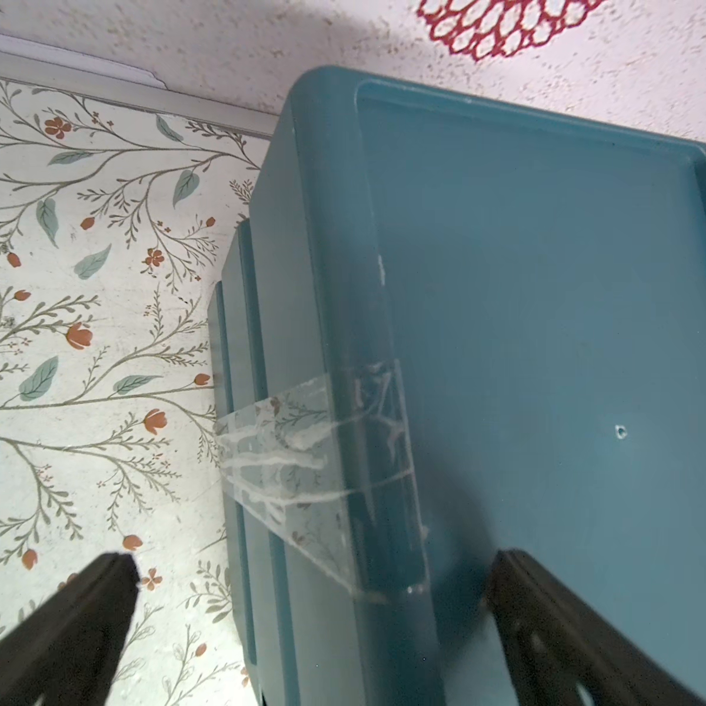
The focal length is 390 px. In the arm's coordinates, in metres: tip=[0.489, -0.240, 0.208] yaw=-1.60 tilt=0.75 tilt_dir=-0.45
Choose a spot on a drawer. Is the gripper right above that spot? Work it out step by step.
Drawer: at (550, 306)
Where the gripper would land: (322, 573)
Gap right in the image ≈ 0.068 m
Gap up in the image ≈ 0.065 m
Image right, in the arm's axes = (cos(yaw), sin(yaw)) = (cos(-1.60), sin(-1.60)) = (-0.029, -1.000)
Image up, in the arm's axes = (-sin(yaw), cos(yaw)) = (1.000, -0.029)
Move = gap right · image right + gap up · image up = 0.068 · (-0.029, -1.000) + 0.065 · (1.000, -0.029) = (0.063, -0.070) m
Goal = tip + move = (0.489, -0.240) + (0.063, -0.070) = (0.552, -0.310) m
Length of the move = √(0.063² + (-0.070)²) = 0.094 m
Lined up (within 0.02 m)? 0.094 ≥ 0.02, so no
